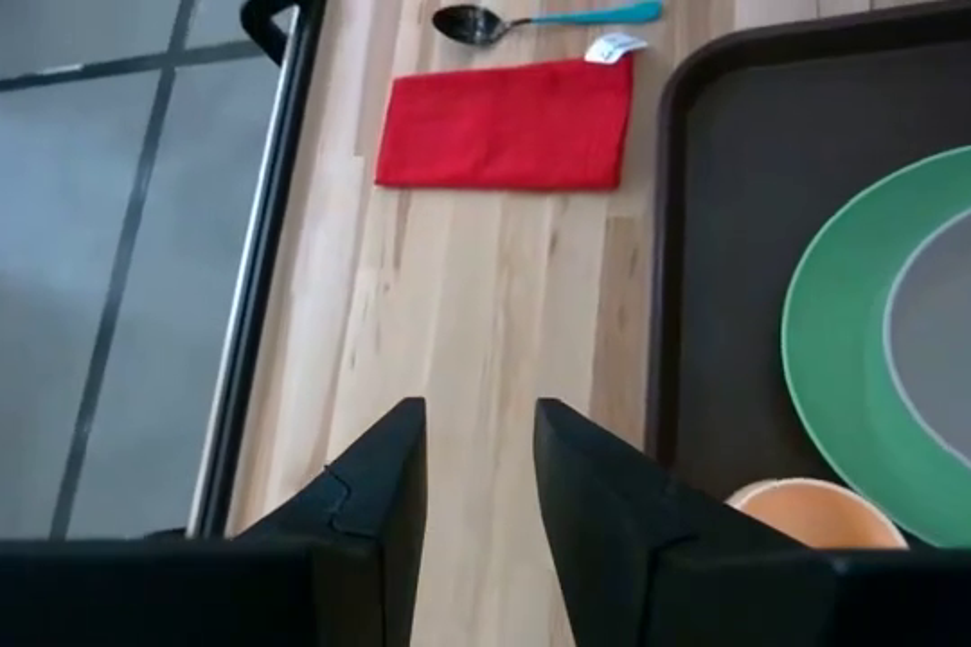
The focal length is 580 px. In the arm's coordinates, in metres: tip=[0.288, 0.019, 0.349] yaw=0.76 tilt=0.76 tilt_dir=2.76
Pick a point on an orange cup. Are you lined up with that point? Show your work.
Orange cup: at (804, 505)
Going straight down, the gripper lands at: (633, 498)
Offset right in the picture ≈ 0.095 m
Offset up in the picture ≈ -0.009 m
Picture right, in the arm's axes = (cos(yaw), sin(yaw)) = (cos(0.76), sin(0.76)) = (0.725, 0.689)
Picture up, in the arm's axes = (-sin(yaw), cos(yaw)) = (-0.689, 0.725)
Move = offset right · picture right + offset up · picture up = 0.095 · (0.725, 0.689) + (-0.009) · (-0.689, 0.725) = (0.075, 0.059) m
Target = tip + move = (0.288, 0.019) + (0.075, 0.059) = (0.363, 0.078) m
Distance to move = √(0.075² + 0.059²) = 0.095 m
Lined up (within 0.02 m)? 0.095 ≥ 0.02, so no
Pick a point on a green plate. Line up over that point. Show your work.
Green plate: at (892, 464)
Going straight down, the gripper lands at: (633, 498)
Offset right in the picture ≈ 0.155 m
Offset up in the picture ≈ 0.015 m
Picture right, in the arm's axes = (cos(yaw), sin(yaw)) = (cos(0.76), sin(0.76)) = (0.725, 0.689)
Picture up, in the arm's axes = (-sin(yaw), cos(yaw)) = (-0.689, 0.725)
Move = offset right · picture right + offset up · picture up = 0.155 · (0.725, 0.689) + 0.015 · (-0.689, 0.725) = (0.102, 0.118) m
Target = tip + move = (0.288, 0.019) + (0.102, 0.118) = (0.390, 0.137) m
Distance to move = √(0.102² + 0.118²) = 0.156 m
Lined up before moving (within 0.02 m)? 0.156 ≥ 0.02, so no
